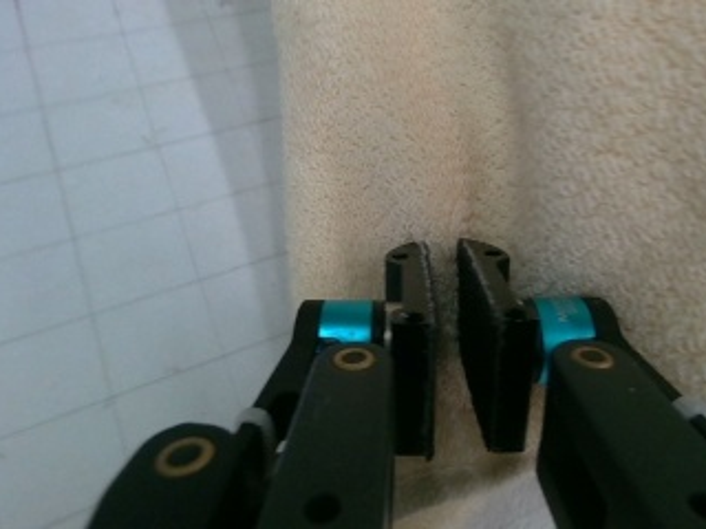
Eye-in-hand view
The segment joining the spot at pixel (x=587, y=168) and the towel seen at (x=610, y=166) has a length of 4 mm.
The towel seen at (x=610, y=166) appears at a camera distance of 85 mm.
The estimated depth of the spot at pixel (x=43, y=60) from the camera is 135 mm.
